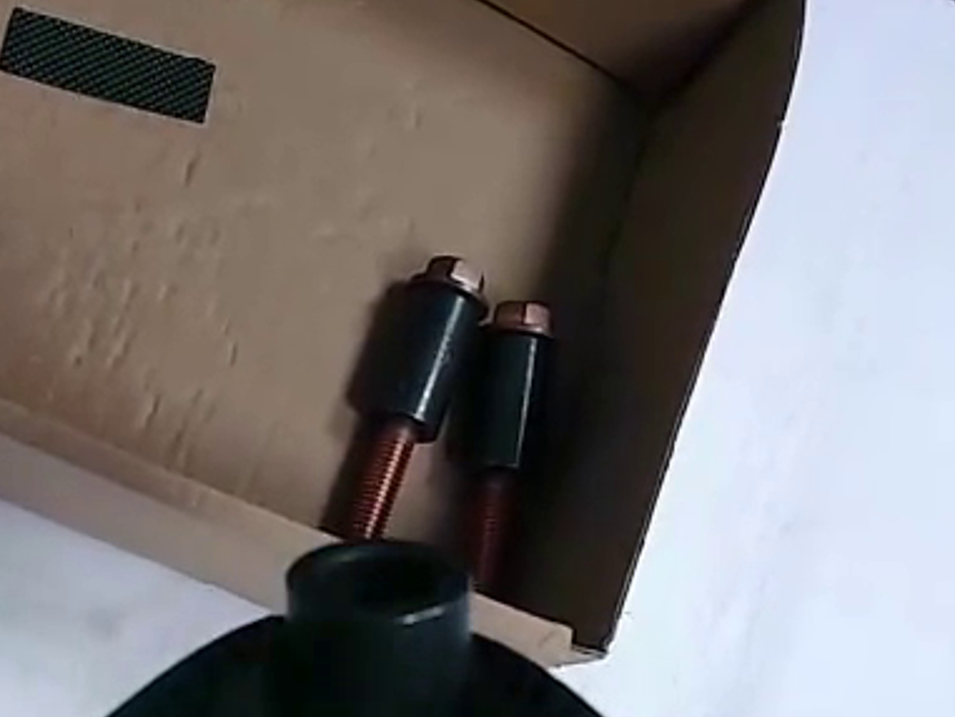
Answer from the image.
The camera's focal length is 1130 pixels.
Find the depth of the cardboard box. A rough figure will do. around 0.25 m
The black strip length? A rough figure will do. around 0.05 m
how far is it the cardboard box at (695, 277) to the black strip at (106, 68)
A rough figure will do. around 0.15 m
